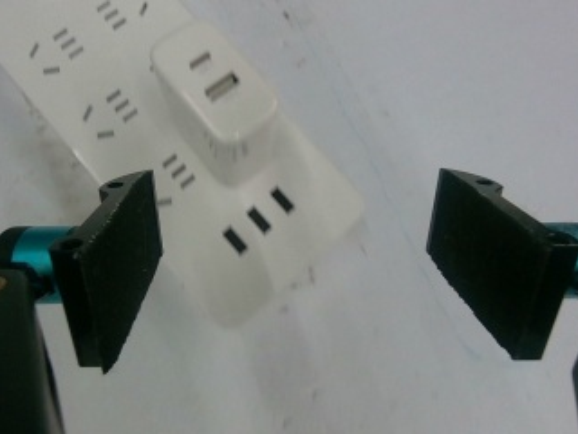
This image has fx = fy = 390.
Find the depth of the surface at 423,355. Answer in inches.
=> ~7.9 inches
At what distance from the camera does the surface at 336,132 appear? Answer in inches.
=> ~8.7 inches
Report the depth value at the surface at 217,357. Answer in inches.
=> ~7.4 inches
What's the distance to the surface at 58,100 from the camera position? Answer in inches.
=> ~6.8 inches
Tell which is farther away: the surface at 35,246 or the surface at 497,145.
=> The surface at 497,145
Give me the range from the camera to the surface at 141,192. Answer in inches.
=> ~4.0 inches
